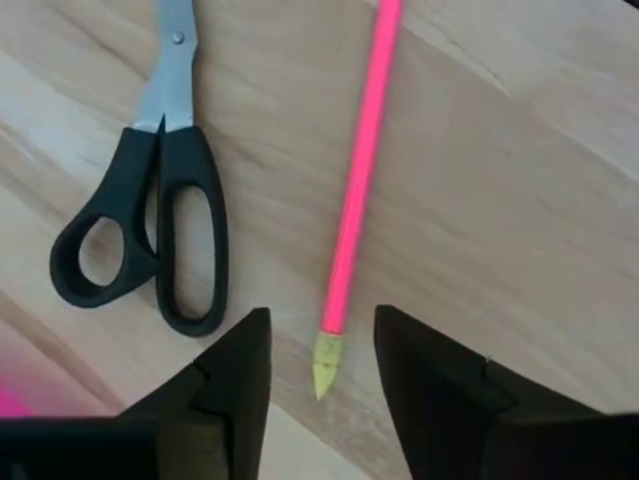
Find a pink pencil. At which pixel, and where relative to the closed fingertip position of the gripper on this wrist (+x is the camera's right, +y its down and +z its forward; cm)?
(357, 174), offset (1.3, -4.3, 4.1)

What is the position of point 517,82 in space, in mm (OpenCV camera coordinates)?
(65, -52, 148)

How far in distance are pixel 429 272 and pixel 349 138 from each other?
0.055 metres

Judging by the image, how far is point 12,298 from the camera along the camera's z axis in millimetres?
166

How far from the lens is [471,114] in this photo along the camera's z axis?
15.0 centimetres

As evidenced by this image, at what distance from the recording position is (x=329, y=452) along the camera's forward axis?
0.532 feet

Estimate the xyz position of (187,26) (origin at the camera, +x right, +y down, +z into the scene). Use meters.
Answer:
(-0.048, -0.077, 0.151)

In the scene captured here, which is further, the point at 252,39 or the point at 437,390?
the point at 252,39

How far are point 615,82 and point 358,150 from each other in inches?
3.30

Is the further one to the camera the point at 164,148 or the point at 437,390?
the point at 164,148

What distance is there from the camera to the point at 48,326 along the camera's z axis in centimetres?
16.5

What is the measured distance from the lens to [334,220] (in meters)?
0.155

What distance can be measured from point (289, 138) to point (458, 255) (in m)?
0.072

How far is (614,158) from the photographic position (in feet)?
0.487

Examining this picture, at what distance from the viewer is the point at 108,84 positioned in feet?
0.514

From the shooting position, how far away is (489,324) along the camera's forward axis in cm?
15.5

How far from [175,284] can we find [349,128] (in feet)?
0.282
